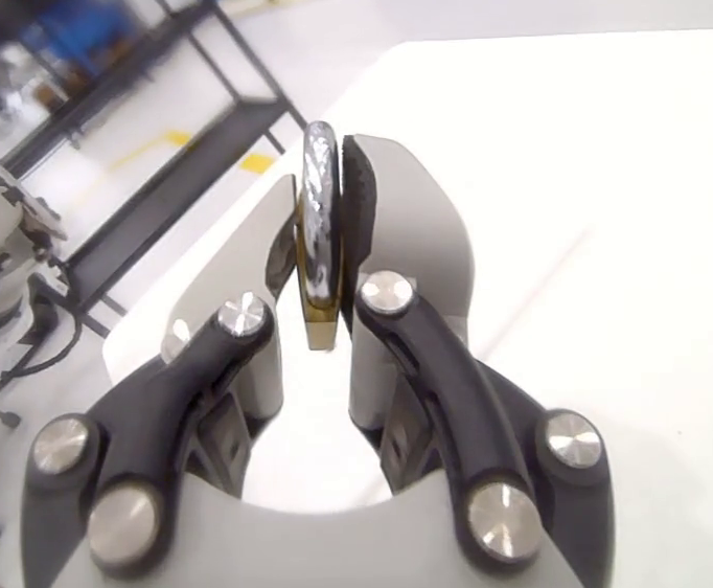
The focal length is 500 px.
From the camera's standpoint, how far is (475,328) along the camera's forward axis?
0.36m

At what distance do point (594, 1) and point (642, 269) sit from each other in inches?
65.06

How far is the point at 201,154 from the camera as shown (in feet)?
4.78

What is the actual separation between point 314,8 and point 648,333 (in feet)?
11.61

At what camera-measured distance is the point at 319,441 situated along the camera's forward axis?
0.38 metres

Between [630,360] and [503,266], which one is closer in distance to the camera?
[630,360]

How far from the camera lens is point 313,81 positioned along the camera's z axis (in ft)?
8.20

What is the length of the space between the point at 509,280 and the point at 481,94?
0.805 ft

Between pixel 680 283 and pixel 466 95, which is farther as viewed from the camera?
pixel 466 95

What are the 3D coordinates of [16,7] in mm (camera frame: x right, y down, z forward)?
(-2360, -1928, 3015)

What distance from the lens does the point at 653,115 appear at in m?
0.37

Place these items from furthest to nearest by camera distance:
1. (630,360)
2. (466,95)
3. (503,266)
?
(466,95)
(503,266)
(630,360)

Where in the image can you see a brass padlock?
(316, 241)

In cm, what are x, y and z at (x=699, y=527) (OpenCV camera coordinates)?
(15.0, 10.2, 24.2)

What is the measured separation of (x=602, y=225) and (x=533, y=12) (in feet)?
5.64

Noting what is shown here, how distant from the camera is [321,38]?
279.0 centimetres

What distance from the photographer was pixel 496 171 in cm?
43.5

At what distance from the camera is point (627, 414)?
28.2 centimetres
